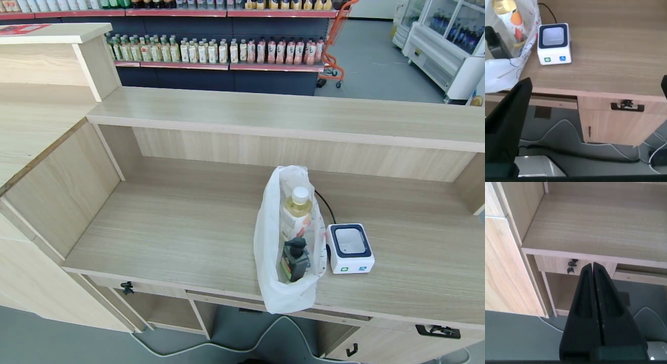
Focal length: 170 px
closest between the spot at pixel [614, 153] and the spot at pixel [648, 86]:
spot at pixel [648, 86]
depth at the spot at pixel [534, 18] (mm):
577
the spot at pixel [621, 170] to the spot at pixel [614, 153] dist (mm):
105
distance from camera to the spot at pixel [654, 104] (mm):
500
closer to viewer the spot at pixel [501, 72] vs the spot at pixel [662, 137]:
spot at pixel [501, 72]
